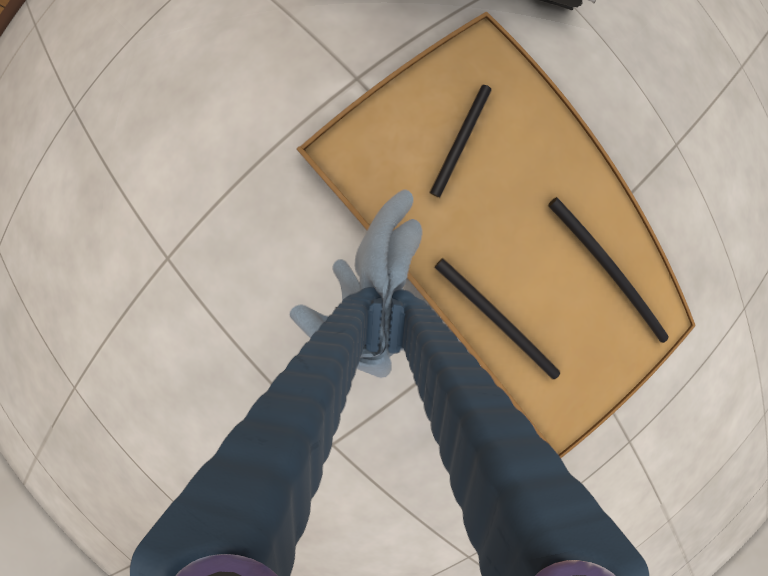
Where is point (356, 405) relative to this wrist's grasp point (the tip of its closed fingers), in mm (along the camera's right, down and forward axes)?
(-48, 178, 304)

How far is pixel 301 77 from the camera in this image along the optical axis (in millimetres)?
523

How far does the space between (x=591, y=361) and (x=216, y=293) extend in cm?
66.8

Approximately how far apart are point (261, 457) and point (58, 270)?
2.793 ft

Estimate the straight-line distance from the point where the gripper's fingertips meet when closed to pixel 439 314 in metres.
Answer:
0.255

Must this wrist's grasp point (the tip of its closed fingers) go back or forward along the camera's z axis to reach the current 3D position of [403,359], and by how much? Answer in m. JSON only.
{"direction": "forward", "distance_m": 0.290}

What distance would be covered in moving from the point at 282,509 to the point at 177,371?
66.1 centimetres

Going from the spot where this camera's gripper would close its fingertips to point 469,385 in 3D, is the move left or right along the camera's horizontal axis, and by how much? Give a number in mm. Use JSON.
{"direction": "right", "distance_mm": 32}

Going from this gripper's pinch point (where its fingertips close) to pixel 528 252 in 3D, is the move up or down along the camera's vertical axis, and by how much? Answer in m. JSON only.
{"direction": "up", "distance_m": 0.081}

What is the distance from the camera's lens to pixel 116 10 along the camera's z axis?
48.4 cm

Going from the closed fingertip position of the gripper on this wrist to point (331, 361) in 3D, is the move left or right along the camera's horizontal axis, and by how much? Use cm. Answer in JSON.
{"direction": "left", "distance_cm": 2.2}

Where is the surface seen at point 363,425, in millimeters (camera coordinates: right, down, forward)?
(-36, 243, 611)

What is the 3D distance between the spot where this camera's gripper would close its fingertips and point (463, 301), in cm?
27.8

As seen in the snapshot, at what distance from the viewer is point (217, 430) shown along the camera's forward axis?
2.030ft

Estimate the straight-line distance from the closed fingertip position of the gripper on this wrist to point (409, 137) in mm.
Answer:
332

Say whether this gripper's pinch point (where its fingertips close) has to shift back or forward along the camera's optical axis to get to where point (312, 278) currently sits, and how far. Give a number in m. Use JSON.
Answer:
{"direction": "forward", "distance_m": 0.271}

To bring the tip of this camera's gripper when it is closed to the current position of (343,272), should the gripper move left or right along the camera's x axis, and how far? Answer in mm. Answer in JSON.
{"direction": "left", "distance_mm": 44}

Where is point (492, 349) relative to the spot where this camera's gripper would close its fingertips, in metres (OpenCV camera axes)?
(0.174, 0.074, 0.261)

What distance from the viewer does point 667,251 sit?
0.560m

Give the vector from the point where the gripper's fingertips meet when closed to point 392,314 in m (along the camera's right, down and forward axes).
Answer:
(0.006, -0.006, -0.035)
